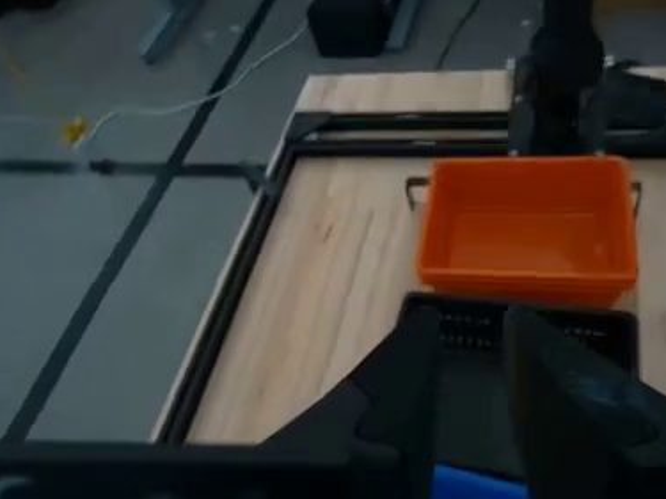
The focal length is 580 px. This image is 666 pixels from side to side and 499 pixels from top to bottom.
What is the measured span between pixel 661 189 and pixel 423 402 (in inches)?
27.45

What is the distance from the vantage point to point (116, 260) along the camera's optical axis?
2099 millimetres

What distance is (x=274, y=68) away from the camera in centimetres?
260.2

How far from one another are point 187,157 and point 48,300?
2.327 ft

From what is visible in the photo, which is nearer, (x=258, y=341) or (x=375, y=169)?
(x=258, y=341)

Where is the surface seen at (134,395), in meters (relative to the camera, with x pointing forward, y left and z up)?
(1.721, 0.545, -0.407)

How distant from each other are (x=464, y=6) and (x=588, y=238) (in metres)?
2.39

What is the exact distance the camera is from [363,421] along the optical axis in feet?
0.21

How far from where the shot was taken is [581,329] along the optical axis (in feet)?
1.19

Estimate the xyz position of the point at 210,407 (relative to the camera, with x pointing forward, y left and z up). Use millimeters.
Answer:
(639, 126, -167)

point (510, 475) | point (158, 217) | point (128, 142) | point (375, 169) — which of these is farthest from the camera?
point (128, 142)

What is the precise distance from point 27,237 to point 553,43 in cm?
219.2

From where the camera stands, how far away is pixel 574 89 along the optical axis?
1.982 ft

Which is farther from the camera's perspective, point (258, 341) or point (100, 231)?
point (100, 231)

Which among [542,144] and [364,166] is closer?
[542,144]

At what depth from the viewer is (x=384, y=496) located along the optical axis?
0.145 ft

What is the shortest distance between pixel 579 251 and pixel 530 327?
15.10 inches

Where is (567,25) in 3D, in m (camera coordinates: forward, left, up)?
(0.556, -0.240, 0.231)

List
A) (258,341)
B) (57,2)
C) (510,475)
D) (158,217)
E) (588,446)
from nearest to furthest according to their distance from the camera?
(588,446) → (510,475) → (258,341) → (158,217) → (57,2)

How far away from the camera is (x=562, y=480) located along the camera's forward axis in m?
0.07

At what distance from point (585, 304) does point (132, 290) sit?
1793 millimetres

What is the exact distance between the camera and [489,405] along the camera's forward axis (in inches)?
15.70

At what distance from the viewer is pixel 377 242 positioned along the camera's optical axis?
0.71m
